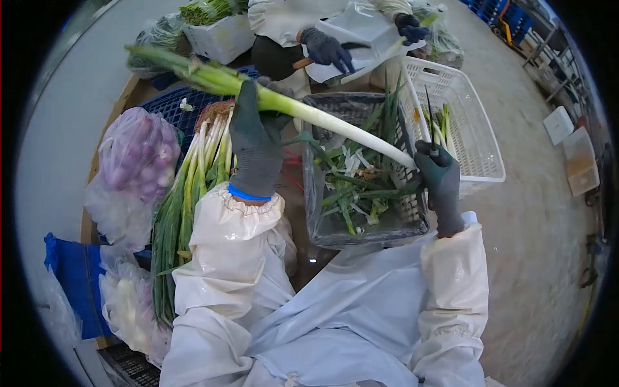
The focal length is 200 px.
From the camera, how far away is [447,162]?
282 mm

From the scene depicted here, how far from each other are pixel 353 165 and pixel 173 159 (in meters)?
0.739

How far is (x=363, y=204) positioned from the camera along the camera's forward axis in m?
0.764

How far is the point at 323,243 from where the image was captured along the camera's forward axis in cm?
50.2

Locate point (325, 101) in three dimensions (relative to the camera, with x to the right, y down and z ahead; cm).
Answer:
(3.4, -32.6, 62.8)

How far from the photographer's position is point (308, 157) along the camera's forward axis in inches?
22.84

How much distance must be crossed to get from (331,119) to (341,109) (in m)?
0.450

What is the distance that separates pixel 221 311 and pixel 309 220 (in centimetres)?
32.8

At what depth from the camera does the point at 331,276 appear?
1.634 feet

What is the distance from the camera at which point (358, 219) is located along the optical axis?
70.8 cm

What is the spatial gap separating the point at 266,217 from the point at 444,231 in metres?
0.288

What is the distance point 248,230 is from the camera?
22.9 centimetres

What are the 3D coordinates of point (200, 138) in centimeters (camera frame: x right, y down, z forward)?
(-45.2, -22.5, 66.5)

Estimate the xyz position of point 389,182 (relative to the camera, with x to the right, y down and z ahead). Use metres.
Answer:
(0.276, -0.049, 0.702)

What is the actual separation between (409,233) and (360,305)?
24.4cm

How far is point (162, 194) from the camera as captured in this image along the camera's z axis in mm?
681

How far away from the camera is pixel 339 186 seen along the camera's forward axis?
74.5cm
